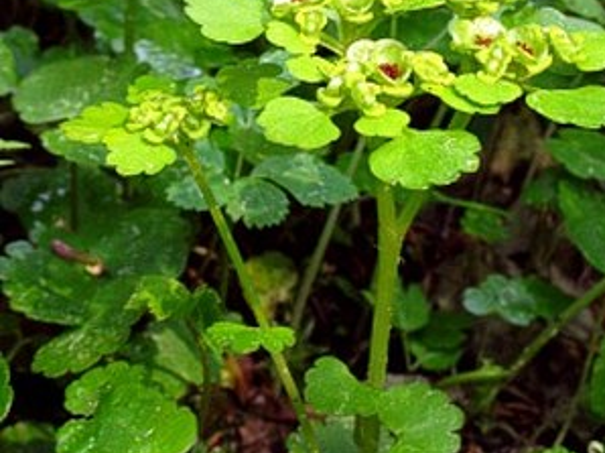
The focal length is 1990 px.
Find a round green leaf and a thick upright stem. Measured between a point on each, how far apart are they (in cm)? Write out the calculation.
Round green leaf: at (425, 159), depth ≈ 34.2 cm
Thick upright stem: at (275, 356), depth ≈ 38.1 cm
Difference in the image plane ≈ 4.6 cm
Depth difference = 38.1 − 34.2 = 3.9 cm
Straight-line distance = √(difference in the image plane² + depth difference²) = √(4.6² + 3.9²) = 6.0 cm
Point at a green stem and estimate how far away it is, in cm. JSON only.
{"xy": [374, 378], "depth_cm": 39.3}
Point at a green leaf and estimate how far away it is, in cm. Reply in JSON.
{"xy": [122, 431], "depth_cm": 38.6}
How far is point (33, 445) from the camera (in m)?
0.444
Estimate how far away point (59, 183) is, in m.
0.482
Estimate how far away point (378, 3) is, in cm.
35.9
